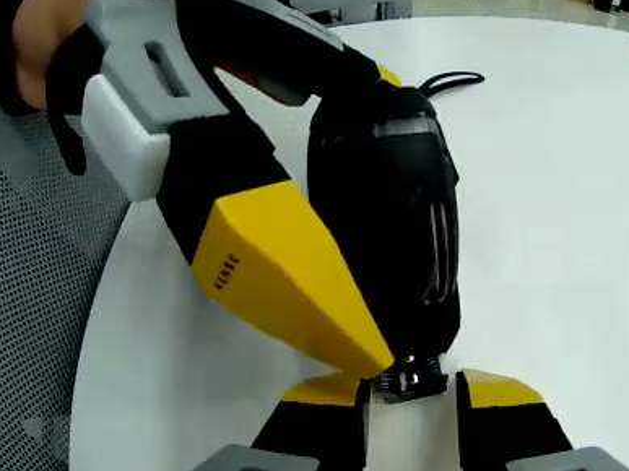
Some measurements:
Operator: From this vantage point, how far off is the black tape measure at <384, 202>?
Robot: The camera is 89 mm from the black tape measure at <384, 202>.
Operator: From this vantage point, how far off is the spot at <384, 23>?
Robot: The camera is 388 mm from the spot at <384, 23>.
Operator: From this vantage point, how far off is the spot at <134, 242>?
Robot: The camera is 220 mm from the spot at <134, 242>.
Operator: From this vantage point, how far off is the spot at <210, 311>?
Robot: The camera is 172 mm from the spot at <210, 311>.
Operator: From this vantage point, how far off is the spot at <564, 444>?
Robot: The camera is 54 mm from the spot at <564, 444>.
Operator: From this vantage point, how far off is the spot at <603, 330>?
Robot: The camera is 110 mm from the spot at <603, 330>.
